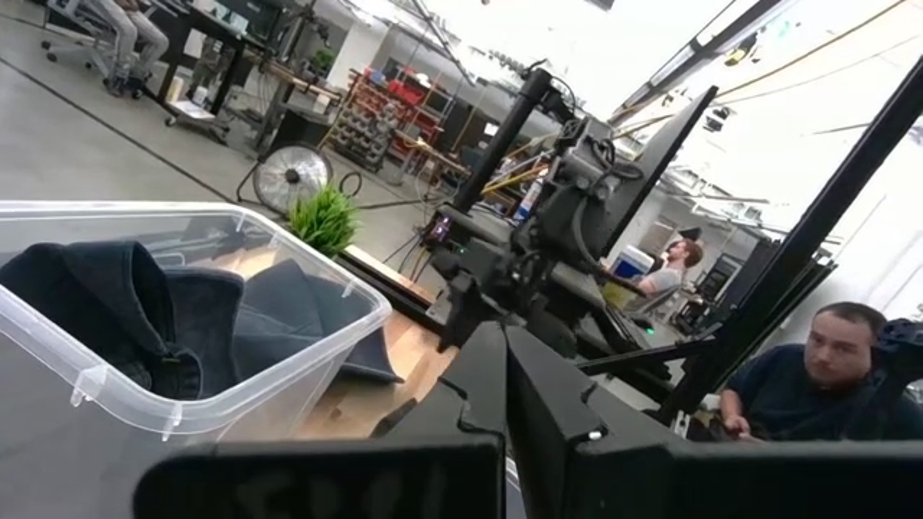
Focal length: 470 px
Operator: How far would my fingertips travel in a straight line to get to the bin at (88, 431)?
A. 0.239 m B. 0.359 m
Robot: A
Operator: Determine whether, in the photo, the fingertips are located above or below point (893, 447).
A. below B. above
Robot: B
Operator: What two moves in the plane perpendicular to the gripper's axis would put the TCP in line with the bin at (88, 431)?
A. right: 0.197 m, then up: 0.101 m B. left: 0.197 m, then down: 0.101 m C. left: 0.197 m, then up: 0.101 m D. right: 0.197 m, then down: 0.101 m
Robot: B
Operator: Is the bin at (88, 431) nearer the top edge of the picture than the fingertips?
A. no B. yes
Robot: A
